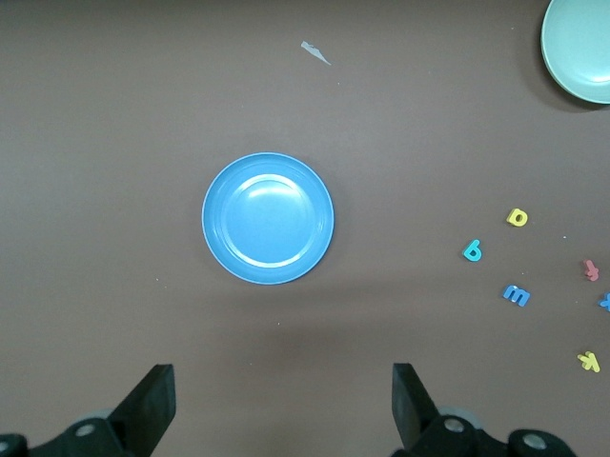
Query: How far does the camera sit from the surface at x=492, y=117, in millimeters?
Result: 555
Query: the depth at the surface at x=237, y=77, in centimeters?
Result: 56.0
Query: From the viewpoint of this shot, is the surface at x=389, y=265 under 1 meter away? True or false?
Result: True
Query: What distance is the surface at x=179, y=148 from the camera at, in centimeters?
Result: 57.0
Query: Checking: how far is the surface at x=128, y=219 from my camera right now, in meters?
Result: 0.581
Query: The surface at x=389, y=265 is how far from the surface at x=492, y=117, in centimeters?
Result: 27.2
